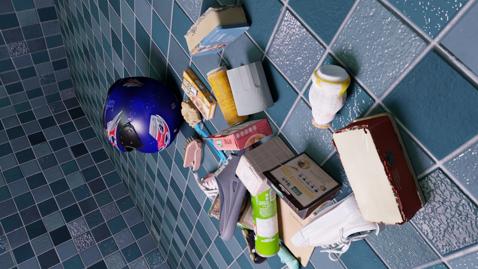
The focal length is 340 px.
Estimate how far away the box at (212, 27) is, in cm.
77.3
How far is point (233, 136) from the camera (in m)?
0.814
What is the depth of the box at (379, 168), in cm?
55.8
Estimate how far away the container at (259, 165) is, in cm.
79.6
